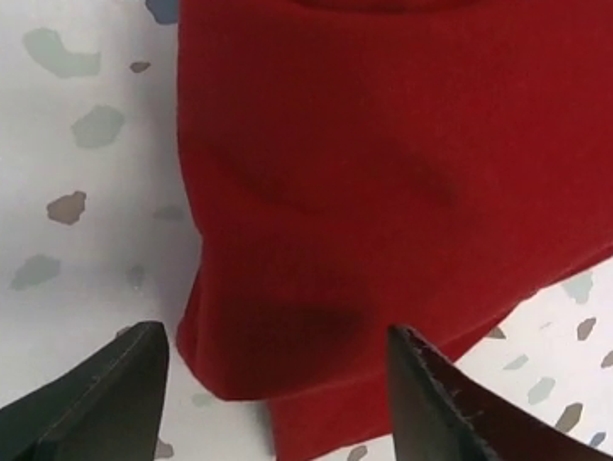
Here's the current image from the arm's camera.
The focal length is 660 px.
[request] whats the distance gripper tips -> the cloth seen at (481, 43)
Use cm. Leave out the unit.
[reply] 8.0
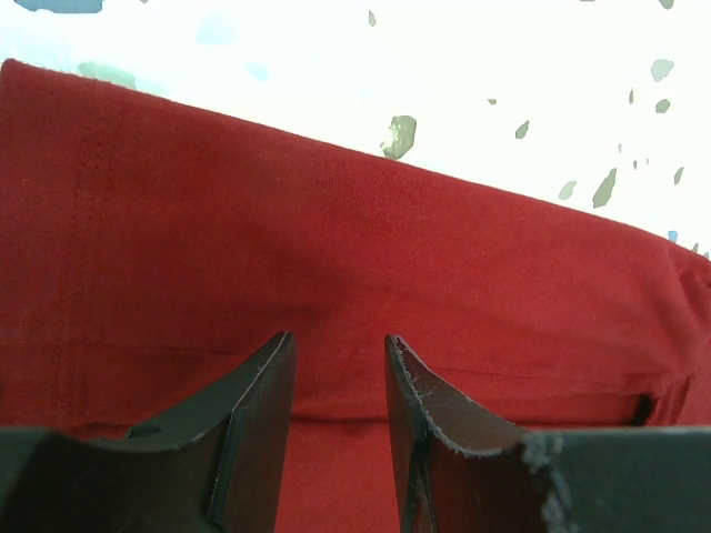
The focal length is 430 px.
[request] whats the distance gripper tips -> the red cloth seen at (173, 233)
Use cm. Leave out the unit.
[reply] 6.3
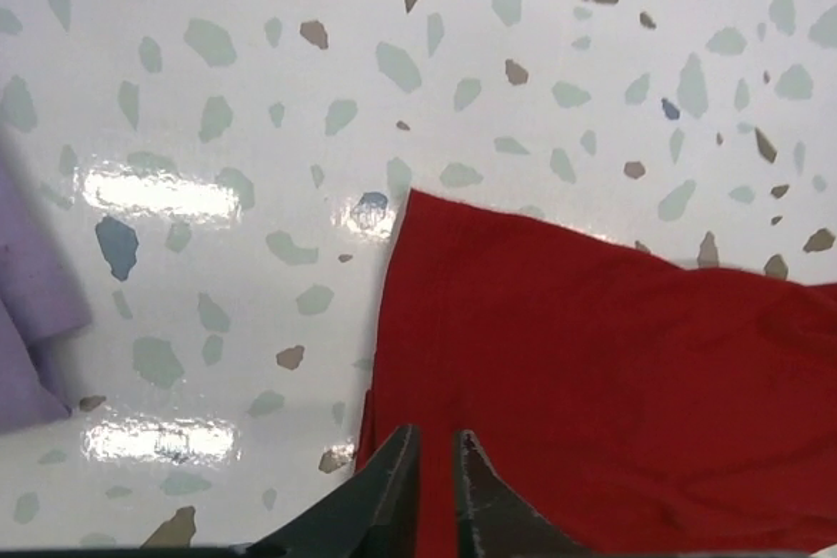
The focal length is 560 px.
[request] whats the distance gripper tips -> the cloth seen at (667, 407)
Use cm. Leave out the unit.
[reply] 13.2
